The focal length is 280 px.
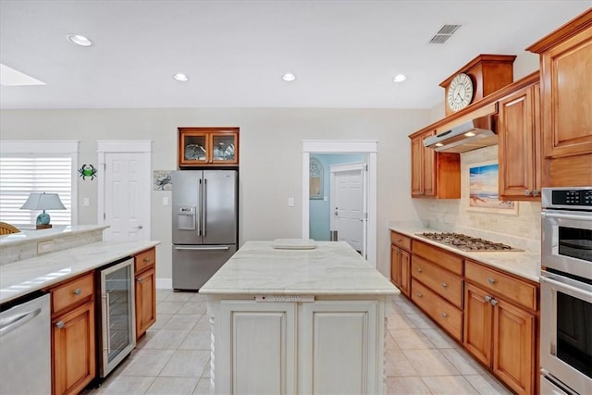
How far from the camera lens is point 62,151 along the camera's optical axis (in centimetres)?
412

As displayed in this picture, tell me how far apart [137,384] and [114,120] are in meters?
3.55

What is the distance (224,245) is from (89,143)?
2.49m

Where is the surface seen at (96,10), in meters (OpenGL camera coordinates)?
(-1.43, 1.34, -2.04)

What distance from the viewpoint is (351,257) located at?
2.15m

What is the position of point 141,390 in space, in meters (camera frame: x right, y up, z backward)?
(-1.05, -1.32, -1.95)

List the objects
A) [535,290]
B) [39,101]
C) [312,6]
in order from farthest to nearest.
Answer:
[39,101]
[312,6]
[535,290]

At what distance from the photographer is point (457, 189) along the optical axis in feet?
11.2

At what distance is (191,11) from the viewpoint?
205 centimetres

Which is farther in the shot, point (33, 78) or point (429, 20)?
point (33, 78)

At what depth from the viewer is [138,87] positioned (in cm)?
341

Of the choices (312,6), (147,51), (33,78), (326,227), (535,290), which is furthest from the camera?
(326,227)

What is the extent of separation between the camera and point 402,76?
3.13m

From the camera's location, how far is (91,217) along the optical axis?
413 centimetres

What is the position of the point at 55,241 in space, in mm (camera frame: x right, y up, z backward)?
(-1867, -344, -2207)

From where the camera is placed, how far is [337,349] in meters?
1.47

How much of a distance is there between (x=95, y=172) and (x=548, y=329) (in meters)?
5.10

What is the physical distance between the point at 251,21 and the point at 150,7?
2.32 feet

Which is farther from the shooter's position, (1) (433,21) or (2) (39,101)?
(2) (39,101)

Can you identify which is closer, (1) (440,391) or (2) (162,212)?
(1) (440,391)

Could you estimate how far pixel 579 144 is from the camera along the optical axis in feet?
4.87

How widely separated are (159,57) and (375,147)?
2.89 metres

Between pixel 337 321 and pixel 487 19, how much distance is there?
93.7 inches
